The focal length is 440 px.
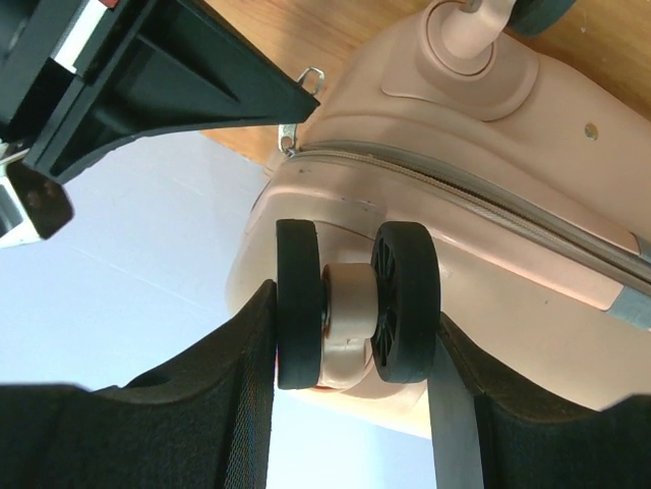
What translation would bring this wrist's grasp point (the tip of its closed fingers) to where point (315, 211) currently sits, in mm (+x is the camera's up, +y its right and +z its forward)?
(35, -18, 48)

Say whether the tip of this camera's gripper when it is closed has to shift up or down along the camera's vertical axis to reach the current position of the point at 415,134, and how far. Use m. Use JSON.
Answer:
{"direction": "up", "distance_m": 0.073}

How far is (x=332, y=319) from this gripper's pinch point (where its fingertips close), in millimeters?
19

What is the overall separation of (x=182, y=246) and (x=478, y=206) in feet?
1.769

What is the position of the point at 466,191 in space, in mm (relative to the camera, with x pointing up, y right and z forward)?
(25, 67, 204)

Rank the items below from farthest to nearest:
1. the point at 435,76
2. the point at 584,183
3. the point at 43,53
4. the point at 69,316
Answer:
1. the point at 69,316
2. the point at 584,183
3. the point at 435,76
4. the point at 43,53

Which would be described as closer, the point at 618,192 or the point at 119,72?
the point at 119,72

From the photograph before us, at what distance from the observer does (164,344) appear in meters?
0.625

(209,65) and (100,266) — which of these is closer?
(209,65)

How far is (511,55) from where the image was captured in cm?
24.6

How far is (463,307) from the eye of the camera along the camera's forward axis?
202 millimetres

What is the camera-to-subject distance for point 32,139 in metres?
0.198

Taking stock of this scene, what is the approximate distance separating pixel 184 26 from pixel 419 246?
14.1 cm

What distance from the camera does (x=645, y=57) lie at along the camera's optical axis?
273 mm

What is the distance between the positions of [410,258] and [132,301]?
585mm

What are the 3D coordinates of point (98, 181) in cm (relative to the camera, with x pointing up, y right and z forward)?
(8.9, -32.4, 66.2)

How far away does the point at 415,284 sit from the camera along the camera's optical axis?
0.405 ft

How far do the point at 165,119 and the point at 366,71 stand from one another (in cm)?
10.7

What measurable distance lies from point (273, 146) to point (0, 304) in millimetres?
407

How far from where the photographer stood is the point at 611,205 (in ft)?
0.826

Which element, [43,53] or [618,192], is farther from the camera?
[618,192]

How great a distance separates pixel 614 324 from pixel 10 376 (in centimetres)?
66.6

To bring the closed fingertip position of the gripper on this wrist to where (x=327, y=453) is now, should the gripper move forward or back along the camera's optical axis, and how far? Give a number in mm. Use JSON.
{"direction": "back", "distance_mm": 95}

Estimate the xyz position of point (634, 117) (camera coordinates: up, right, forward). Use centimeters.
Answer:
(8.6, 21.0, 27.8)

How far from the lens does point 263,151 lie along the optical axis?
2.180ft

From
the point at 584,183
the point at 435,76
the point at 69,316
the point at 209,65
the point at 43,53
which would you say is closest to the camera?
the point at 43,53

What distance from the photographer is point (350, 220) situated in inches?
7.50
